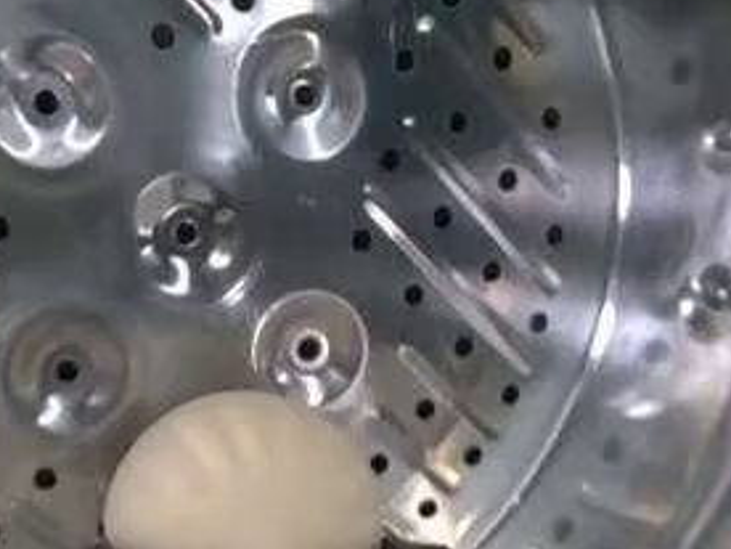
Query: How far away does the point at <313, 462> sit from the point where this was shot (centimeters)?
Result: about 23.3 centimeters
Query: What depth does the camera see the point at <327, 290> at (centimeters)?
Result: about 26.3 centimeters
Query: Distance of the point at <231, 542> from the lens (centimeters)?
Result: about 22.0 centimeters
